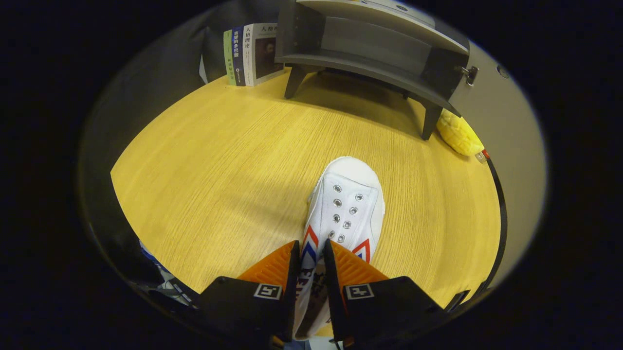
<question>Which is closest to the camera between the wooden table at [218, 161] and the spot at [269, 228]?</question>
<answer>The spot at [269, 228] is in front.</answer>
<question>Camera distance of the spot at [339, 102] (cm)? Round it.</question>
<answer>Roughly 26 centimeters from the viewpoint.</answer>
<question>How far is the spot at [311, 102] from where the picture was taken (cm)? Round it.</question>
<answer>Its depth is about 26 centimeters.</answer>
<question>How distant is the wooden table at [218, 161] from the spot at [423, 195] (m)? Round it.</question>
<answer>Approximately 0.28 meters.</answer>
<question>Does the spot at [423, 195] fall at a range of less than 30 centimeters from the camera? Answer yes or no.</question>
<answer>Yes.</answer>
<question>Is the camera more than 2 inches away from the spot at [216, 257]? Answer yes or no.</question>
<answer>Yes.</answer>
